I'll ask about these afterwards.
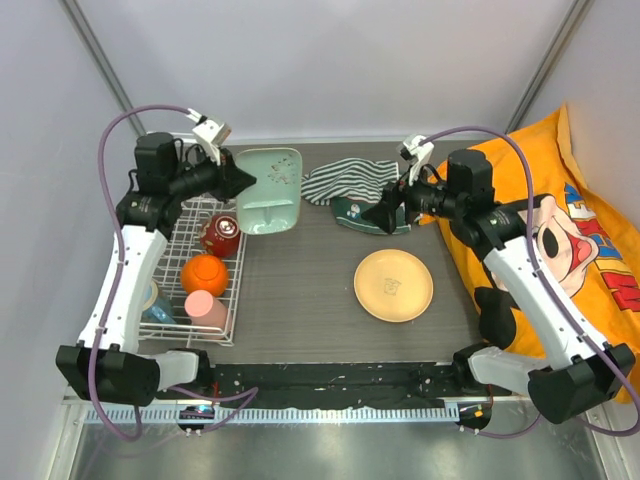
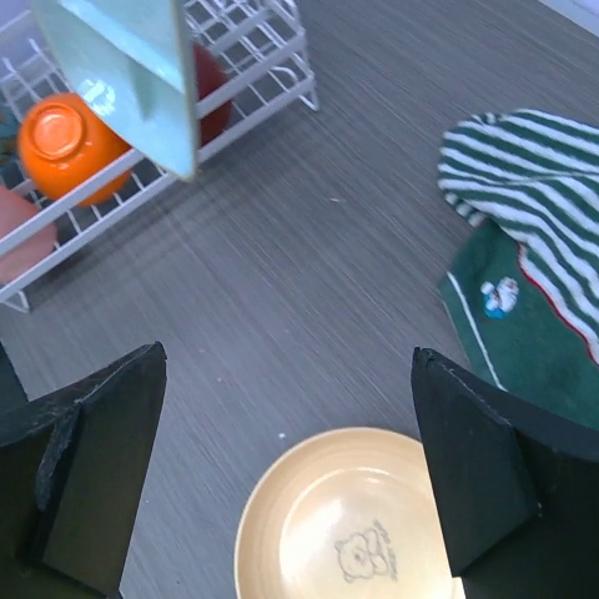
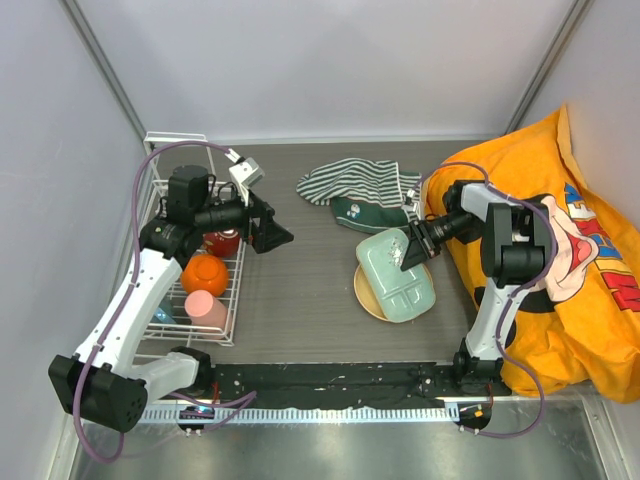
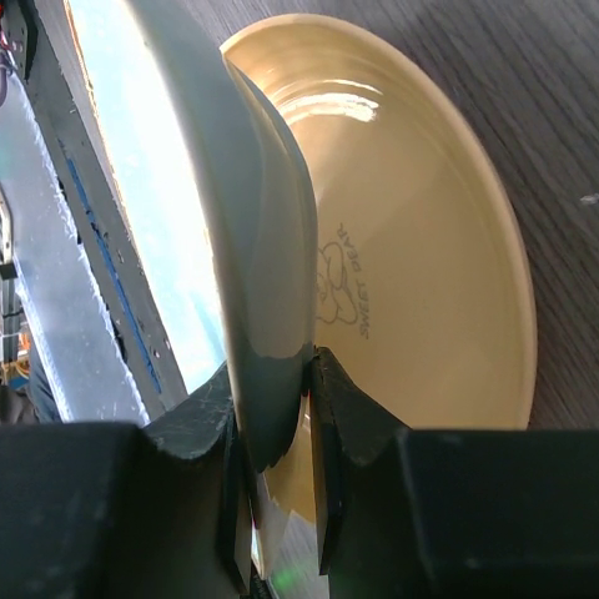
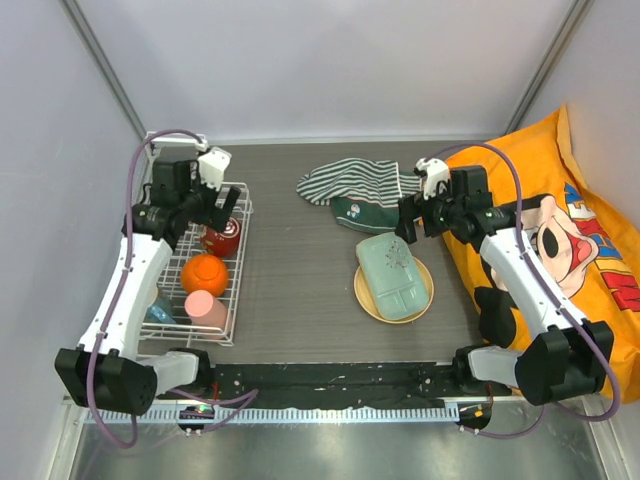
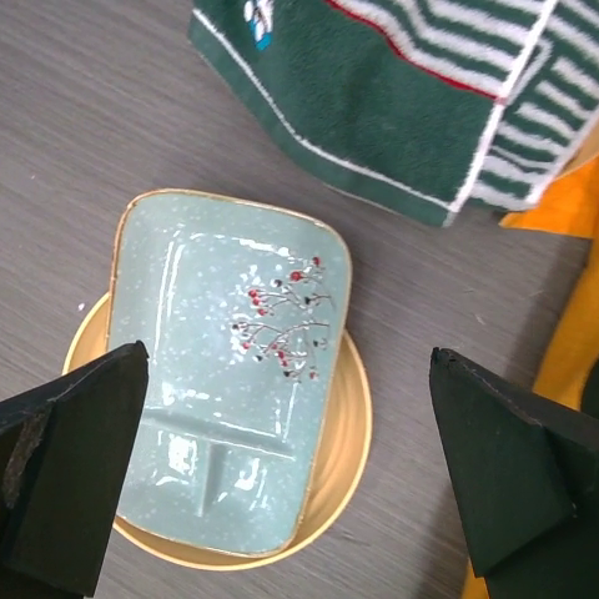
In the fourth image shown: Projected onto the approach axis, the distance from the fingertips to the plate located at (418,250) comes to 3.6 cm.
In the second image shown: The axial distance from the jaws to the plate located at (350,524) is 3.0 cm.
